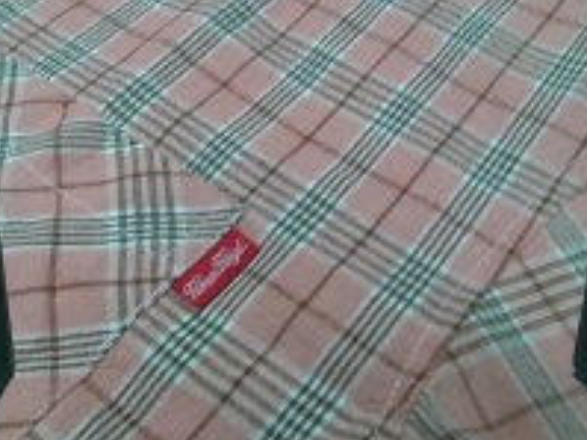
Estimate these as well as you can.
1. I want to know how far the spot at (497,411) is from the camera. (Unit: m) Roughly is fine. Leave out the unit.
0.15
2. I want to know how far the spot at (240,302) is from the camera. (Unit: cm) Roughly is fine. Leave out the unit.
16
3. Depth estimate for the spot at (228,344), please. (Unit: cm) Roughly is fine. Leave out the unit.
15
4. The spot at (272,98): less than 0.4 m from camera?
Yep.
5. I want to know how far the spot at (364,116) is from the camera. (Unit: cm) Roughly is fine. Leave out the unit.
19
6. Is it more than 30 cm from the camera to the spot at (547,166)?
Nope.
